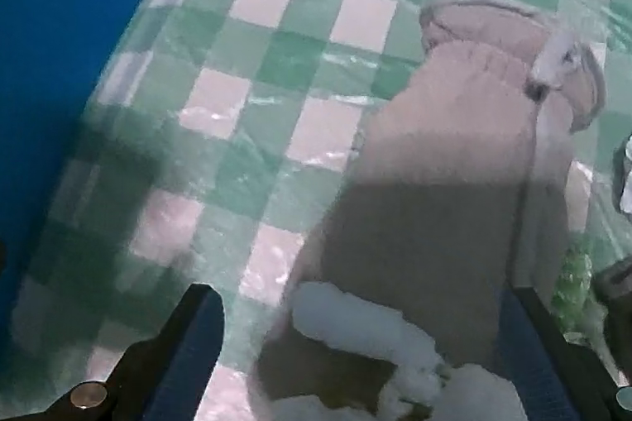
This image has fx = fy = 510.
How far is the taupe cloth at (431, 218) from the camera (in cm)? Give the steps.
True size ≈ 9.2 cm
Endpoints: (347, 175), (554, 281)
Size in the image = √((554 - 347)² + (281 - 175)²) = 233 px
Distance = focal length · true size / size in the image = 510 · 9.2 / 233 = 20.1 cm
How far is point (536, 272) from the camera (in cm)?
18.5
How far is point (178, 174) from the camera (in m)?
0.24
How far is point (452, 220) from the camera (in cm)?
18.8
